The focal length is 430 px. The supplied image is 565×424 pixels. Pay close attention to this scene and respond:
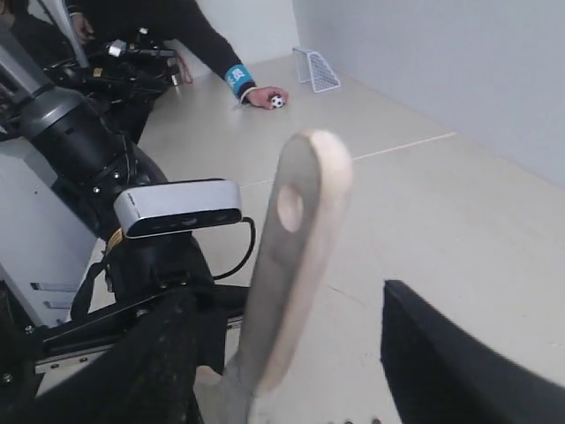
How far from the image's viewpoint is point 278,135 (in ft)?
3.476

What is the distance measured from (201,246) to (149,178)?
0.293 m

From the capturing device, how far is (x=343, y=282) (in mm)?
533

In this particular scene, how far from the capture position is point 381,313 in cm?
10.5

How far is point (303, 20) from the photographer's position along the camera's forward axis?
5.942ft

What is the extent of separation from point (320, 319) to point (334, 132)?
59.2 centimetres

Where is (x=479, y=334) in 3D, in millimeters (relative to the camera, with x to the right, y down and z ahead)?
(194, 136, 430)

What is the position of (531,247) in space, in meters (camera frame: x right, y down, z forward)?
(0.302, 0.063, 0.531)

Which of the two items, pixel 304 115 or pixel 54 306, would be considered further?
pixel 54 306

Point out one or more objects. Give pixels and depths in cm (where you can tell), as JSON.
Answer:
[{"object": "handle", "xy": [296, 238]}, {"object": "small goal", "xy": [319, 69], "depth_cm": 139.9}]

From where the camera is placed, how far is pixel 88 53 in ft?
4.170

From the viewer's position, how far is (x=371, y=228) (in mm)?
628

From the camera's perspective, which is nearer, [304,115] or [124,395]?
[124,395]

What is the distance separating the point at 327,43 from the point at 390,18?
569mm

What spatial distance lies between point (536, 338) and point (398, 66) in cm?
76.7

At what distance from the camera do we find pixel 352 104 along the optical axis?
115.5cm

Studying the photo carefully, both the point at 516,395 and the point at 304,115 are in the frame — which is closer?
the point at 516,395

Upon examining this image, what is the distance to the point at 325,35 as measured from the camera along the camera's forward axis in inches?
61.58
